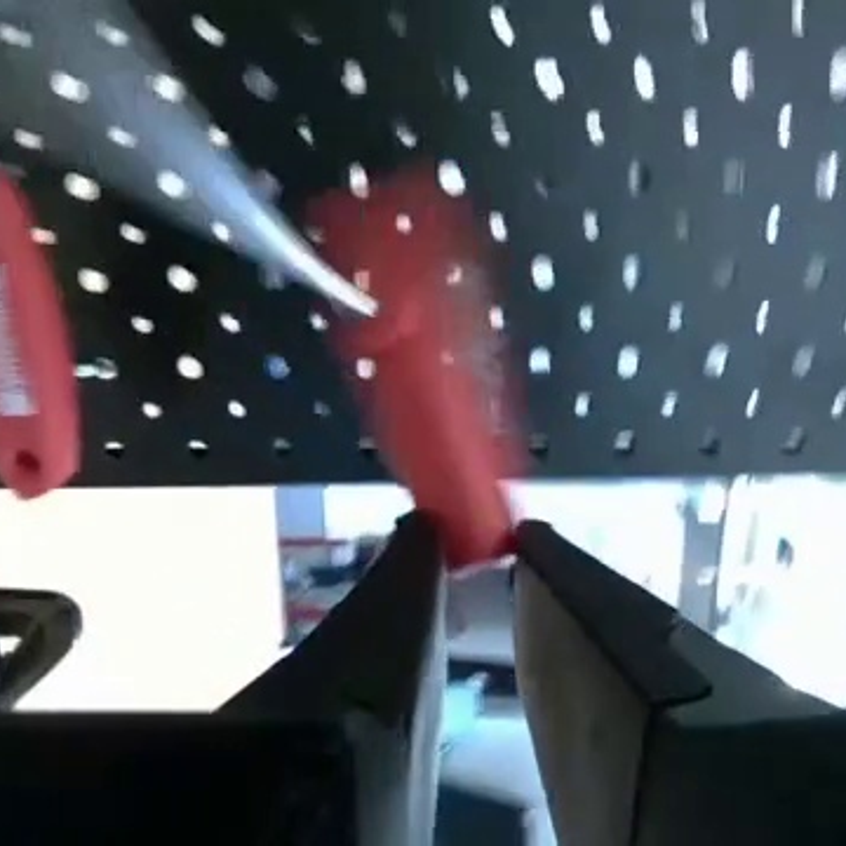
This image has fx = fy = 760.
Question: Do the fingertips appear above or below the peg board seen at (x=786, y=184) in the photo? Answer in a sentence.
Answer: The fingertips appear below the peg board seen at (x=786, y=184) in the photo.

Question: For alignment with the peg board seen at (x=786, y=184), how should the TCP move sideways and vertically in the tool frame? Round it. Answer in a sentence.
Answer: To point right at the peg board, I need to shift 0.09m right and 0.05m up.

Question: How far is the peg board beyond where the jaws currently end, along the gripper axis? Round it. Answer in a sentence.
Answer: For the fingertips to be even with the peg board, the arm must advance 0.11m.

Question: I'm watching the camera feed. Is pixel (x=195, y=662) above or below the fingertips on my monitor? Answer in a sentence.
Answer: In the image, pixel (x=195, y=662) is below the fingertips.

